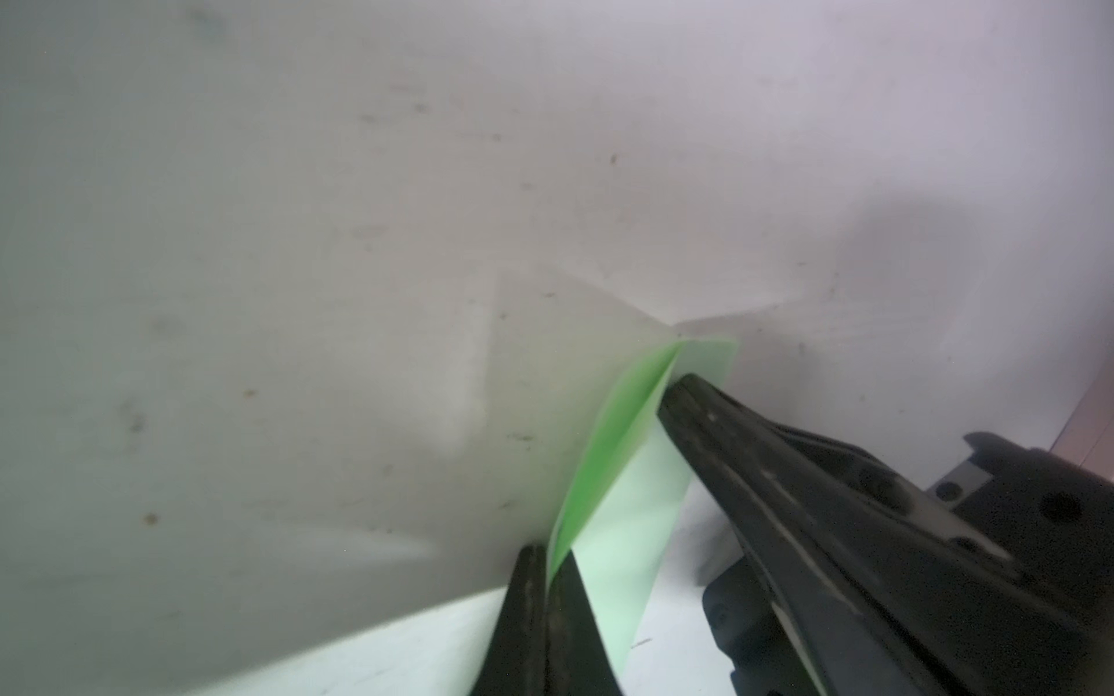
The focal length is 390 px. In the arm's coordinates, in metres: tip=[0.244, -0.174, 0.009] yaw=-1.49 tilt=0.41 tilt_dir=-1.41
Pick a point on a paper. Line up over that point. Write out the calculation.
Paper: at (627, 543)
Going straight down, the gripper lands at: (545, 549)
Gap right in the picture ≈ 0.024 m
Gap up in the picture ≈ -0.009 m
Picture right, in the arm's axes = (cos(yaw), sin(yaw)) = (cos(-1.49), sin(-1.49)) = (0.081, -0.997)
Picture up, in the arm's axes = (-sin(yaw), cos(yaw)) = (0.997, 0.081)
Move = gap right × picture right + gap up × picture up = 0.024 × (0.081, -0.997) + (-0.009) × (0.997, 0.081) = (-0.007, -0.025) m
Goal = tip + move = (0.244, -0.174) + (-0.007, -0.025) = (0.237, -0.199) m
Length of the move = √((-0.007)² + (-0.025)²) = 0.026 m
Lined up before moving (within 0.02 m)? 0.026 ≥ 0.02, so no
